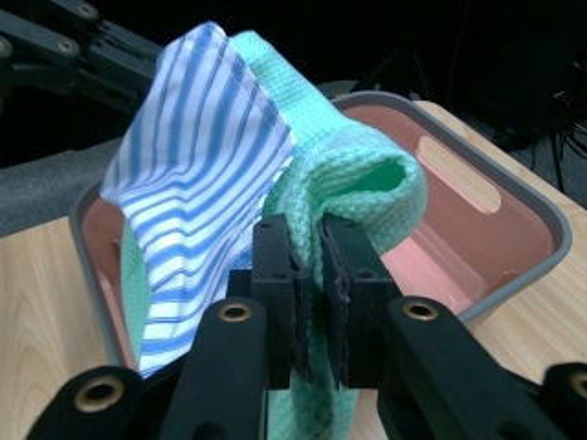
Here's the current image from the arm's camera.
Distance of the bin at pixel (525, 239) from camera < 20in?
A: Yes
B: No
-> A
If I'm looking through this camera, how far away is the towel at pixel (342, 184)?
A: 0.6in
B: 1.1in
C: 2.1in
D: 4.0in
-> D
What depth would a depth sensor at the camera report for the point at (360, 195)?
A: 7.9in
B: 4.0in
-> B
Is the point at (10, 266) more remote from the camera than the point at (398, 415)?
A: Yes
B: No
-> A
